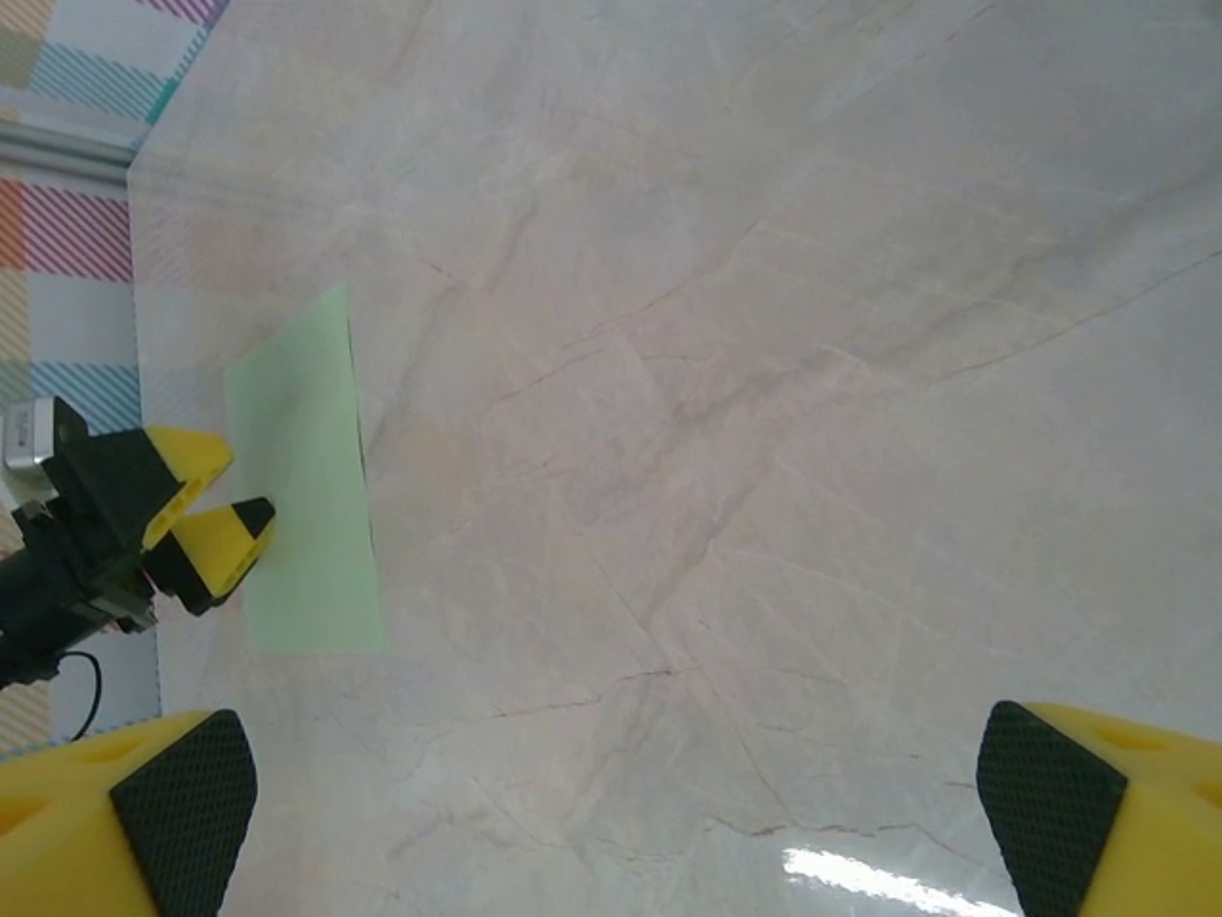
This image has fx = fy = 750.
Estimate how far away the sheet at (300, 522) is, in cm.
45.0
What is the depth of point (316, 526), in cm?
43.1
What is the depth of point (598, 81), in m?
0.256
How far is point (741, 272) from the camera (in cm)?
21.8
